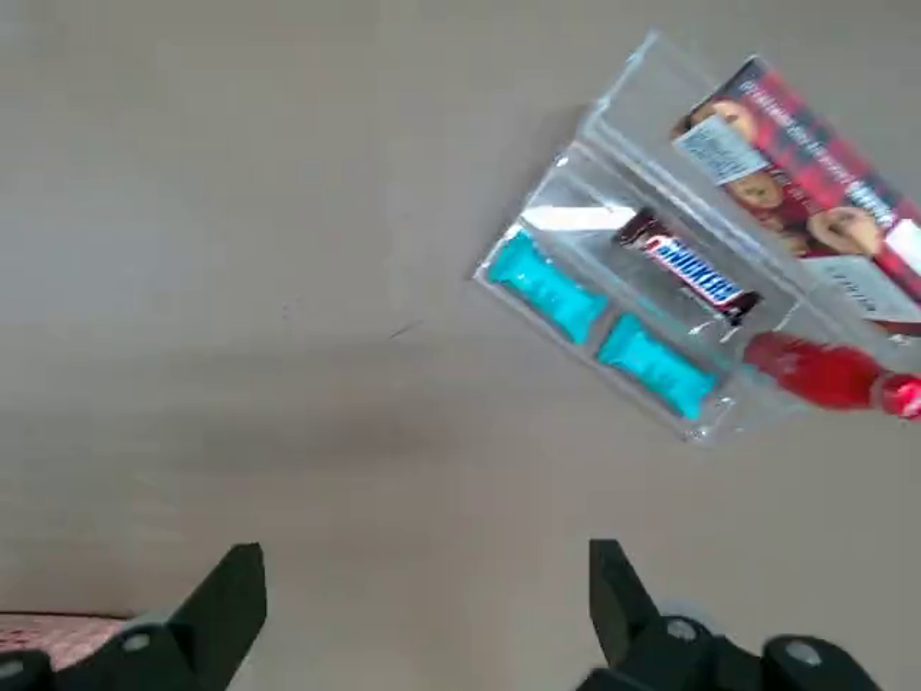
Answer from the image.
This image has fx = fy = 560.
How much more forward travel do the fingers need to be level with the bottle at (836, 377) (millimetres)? 252 millimetres more.
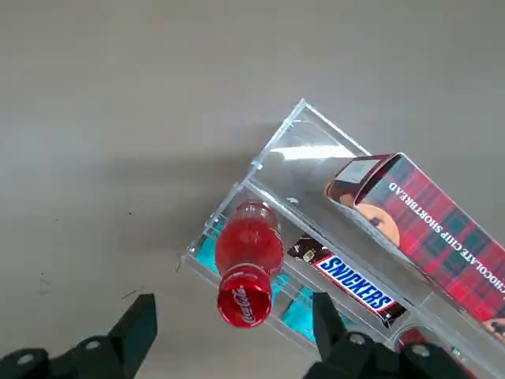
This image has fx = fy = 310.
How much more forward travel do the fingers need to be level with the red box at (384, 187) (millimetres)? 22 millimetres more.
